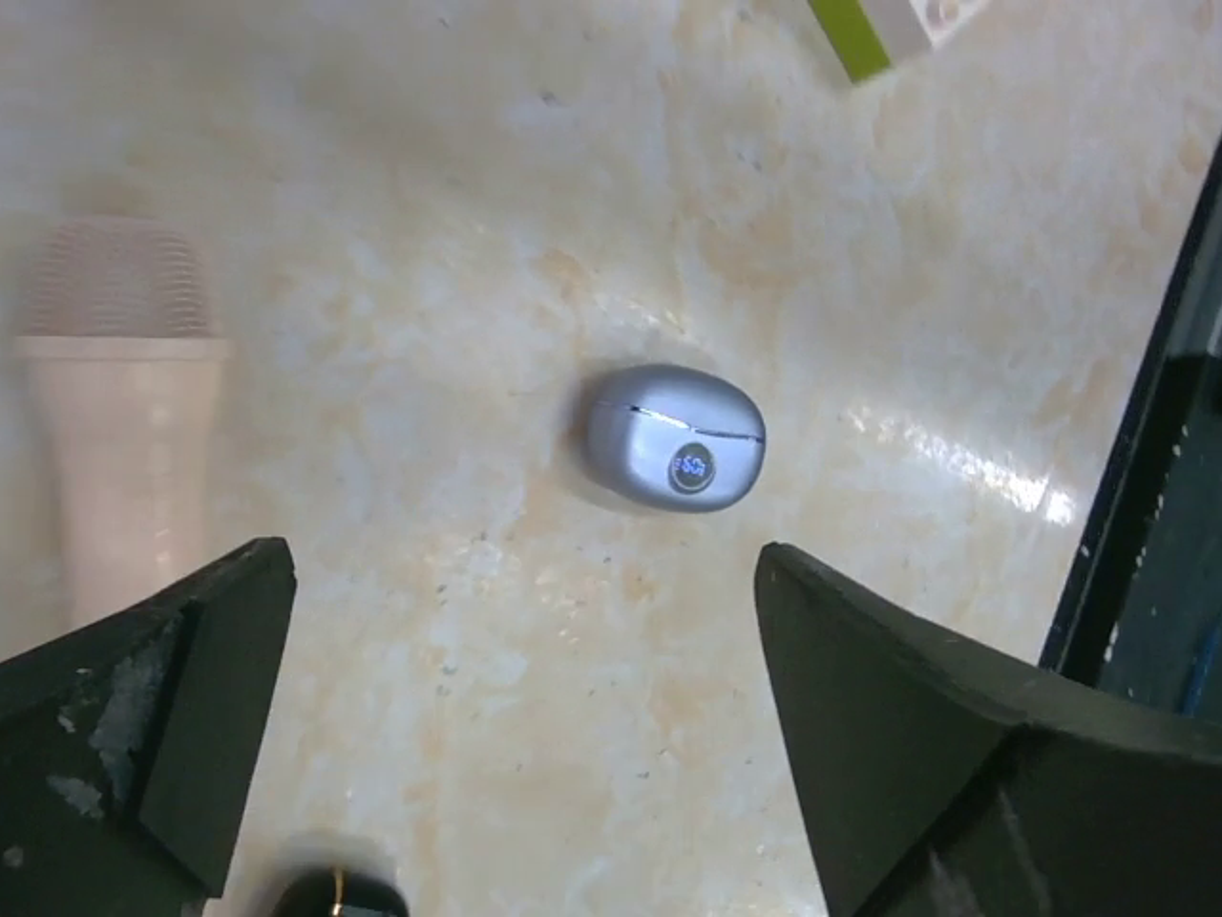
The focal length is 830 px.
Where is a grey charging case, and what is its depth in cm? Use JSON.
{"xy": [674, 444], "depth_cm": 26.4}
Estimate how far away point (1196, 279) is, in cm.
38.6
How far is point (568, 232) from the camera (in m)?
0.28
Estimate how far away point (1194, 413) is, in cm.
38.7
